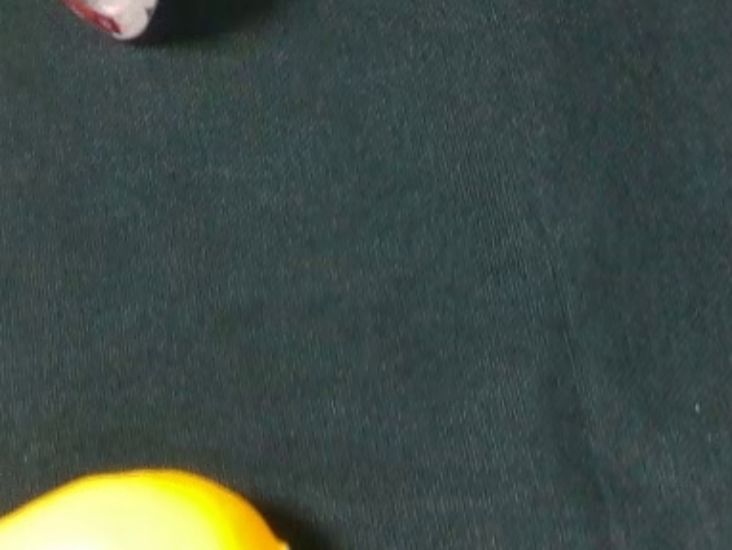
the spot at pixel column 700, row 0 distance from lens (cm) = 39.5
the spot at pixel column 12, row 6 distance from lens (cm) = 40.2
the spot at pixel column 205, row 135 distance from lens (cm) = 38.8
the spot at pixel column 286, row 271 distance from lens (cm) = 37.5
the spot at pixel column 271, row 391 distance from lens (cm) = 36.5
